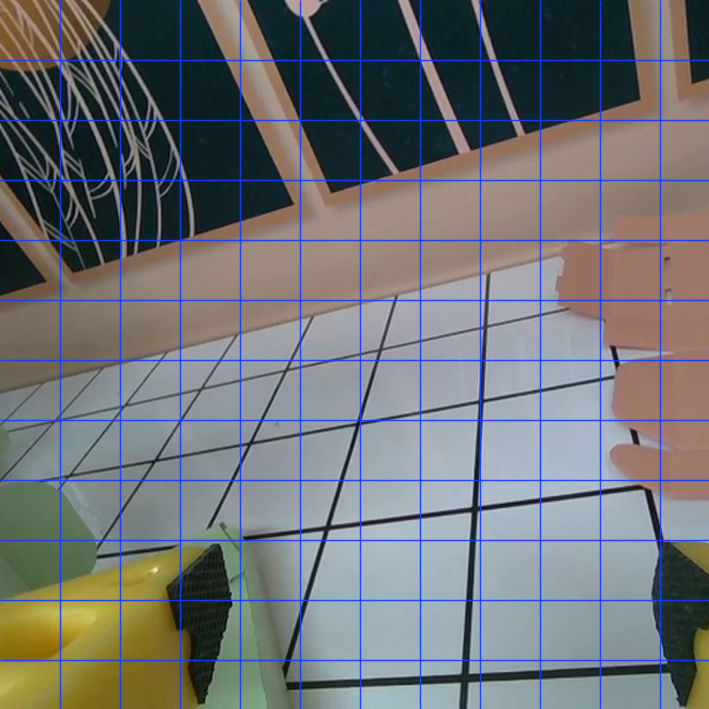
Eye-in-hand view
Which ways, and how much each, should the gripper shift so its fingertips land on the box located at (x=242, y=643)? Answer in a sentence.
To touch the box located at (x=242, y=643), the robot must shift its gripper 10.7 cm left, 21.8 cm down and 15.5 cm forward.
